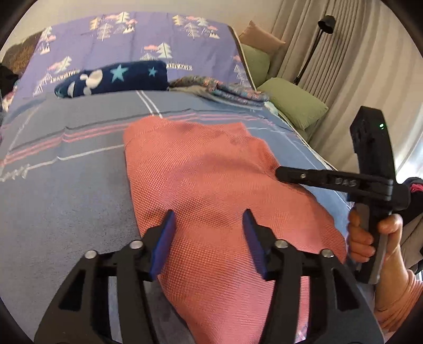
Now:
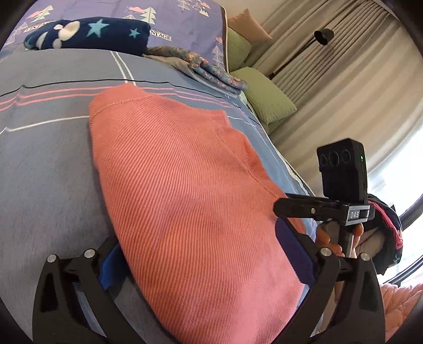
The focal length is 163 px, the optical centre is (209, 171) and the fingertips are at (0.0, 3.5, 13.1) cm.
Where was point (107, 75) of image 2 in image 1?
[136, 112]
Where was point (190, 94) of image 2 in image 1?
[212, 115]
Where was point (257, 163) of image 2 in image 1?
[275, 165]
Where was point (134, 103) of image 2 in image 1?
[157, 130]
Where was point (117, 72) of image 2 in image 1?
[144, 108]
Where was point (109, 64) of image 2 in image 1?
[136, 103]
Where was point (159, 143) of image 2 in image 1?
[179, 158]
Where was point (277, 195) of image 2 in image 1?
[295, 190]
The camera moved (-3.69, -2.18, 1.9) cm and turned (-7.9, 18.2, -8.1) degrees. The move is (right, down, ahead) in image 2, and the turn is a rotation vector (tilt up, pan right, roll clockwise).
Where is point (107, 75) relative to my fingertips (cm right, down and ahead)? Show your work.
In image 1: (136, 112)
Lens distortion: too large to triangulate
Estimated depth ≈ 16.4 cm
Right of the camera ≈ -14.2 cm
Down from the camera ≈ -13.4 cm
Offset = (right, down, depth) - fingertips = (-14.2, -13.4, 16.4) - (0.0, 3.5, 13.1) = (-14.2, -16.9, 3.3) cm
Would closing now pinch that exact spot? no
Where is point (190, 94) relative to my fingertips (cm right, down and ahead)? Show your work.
In image 1: (212, 115)
Lens distortion: too large to triangulate
Estimated depth ≈ 26.5 cm
Right of the camera ≈ -3.4 cm
Down from the camera ≈ -13.7 cm
Offset = (right, down, depth) - fingertips = (-3.4, -13.7, 26.5) - (0.0, 3.5, 13.1) = (-3.4, -17.2, 13.4) cm
Would closing now pinch that exact spot? no
